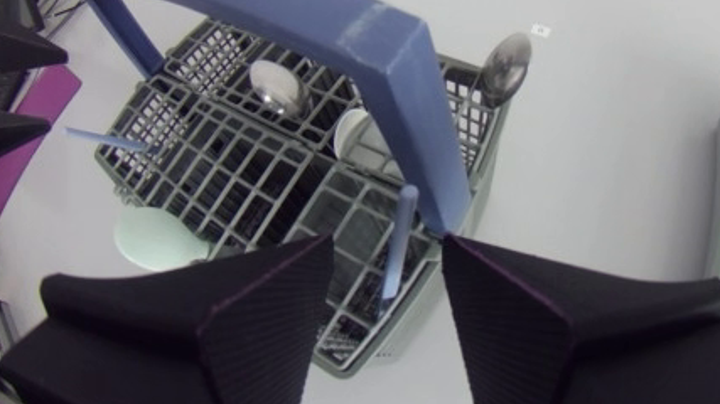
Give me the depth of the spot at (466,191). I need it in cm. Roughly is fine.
13 centimetres

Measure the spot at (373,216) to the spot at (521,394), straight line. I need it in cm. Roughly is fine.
10 centimetres

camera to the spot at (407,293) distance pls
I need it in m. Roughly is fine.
0.14 metres

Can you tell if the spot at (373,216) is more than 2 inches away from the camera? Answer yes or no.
yes

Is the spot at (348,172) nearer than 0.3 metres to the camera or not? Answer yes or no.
yes

